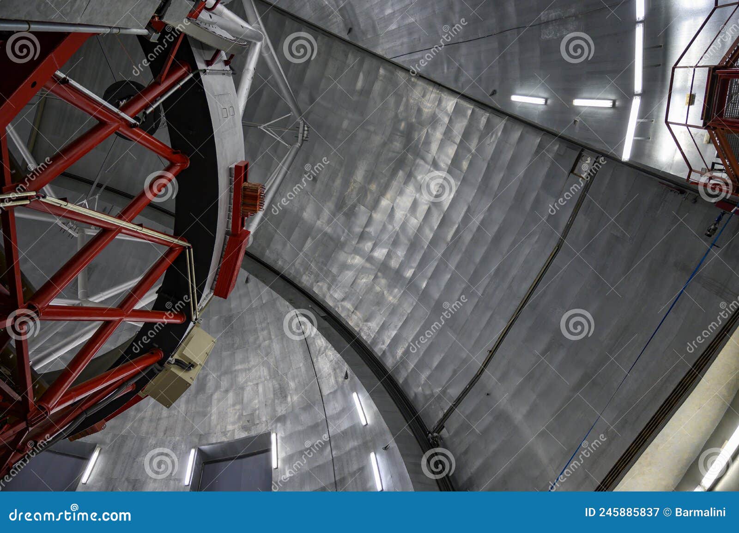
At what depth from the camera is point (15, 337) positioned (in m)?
7.11

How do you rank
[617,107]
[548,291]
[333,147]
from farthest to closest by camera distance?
[333,147], [548,291], [617,107]

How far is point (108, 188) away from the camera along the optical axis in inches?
771

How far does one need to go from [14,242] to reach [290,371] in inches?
565

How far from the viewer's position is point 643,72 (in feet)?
28.3

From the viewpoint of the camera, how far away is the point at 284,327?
19766 millimetres

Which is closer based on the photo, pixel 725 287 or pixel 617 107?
pixel 725 287

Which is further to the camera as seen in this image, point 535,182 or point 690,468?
point 535,182

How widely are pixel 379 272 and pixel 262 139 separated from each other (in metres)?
6.80

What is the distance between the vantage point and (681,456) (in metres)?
8.15

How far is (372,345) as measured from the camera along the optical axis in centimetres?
1591

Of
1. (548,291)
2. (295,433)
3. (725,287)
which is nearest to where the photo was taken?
(725,287)

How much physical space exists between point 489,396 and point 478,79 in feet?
27.8

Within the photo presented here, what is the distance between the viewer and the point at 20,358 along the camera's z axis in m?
7.45

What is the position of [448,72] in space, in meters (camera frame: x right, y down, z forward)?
(2.18, -5.34, 12.50)

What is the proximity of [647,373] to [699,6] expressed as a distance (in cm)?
647

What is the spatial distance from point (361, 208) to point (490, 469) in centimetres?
903

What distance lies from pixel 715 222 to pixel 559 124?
409 centimetres

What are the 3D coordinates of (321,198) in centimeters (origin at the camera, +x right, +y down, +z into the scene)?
(-174, -247, 1652)

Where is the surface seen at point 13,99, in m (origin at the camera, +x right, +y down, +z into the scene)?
(-3.87, -1.82, 4.94)

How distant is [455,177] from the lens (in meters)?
13.7

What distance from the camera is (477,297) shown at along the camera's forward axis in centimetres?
1305
